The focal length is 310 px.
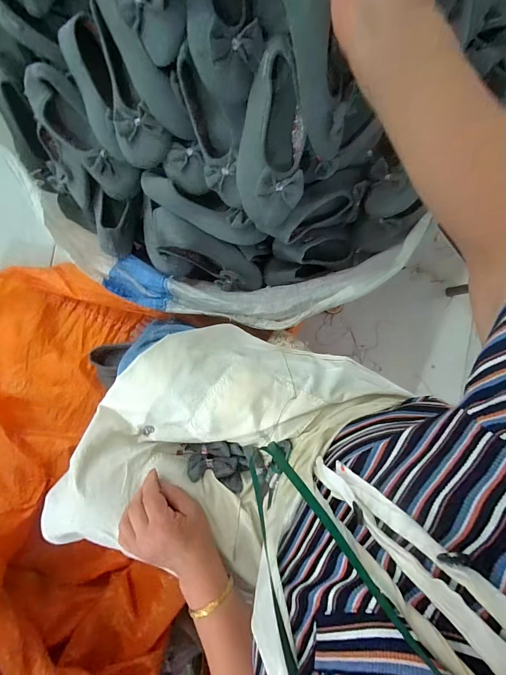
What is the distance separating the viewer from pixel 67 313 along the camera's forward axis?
32.51 inches

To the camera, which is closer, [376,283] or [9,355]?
[376,283]

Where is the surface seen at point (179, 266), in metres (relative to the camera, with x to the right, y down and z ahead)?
(-0.153, -0.148, 0.653)

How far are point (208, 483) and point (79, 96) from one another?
0.699m

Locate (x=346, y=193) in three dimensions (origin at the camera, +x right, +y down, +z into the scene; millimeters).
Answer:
(171, -262, 572)

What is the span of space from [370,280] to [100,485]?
0.553 metres

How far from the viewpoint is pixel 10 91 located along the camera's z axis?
1.993 feet

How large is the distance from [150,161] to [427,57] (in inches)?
17.33

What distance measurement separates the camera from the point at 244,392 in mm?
416

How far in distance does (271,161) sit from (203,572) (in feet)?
1.875

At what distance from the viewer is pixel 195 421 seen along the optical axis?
16.67 inches

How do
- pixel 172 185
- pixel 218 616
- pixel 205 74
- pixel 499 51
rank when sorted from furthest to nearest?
pixel 499 51 → pixel 172 185 → pixel 205 74 → pixel 218 616

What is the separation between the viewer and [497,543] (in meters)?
0.153

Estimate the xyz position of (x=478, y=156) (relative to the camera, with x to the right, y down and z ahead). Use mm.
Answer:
(177, -142, 248)

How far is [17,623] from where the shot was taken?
488 millimetres

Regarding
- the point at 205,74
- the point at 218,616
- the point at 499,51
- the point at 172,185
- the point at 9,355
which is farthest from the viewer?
the point at 9,355

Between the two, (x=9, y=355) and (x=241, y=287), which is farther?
(x=9, y=355)

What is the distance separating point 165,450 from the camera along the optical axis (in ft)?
1.556

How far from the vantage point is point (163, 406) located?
420 mm

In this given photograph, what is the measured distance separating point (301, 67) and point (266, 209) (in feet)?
0.580

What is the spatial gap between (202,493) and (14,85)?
2.721ft

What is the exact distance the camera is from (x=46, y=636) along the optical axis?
2.156ft

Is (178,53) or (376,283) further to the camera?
(376,283)
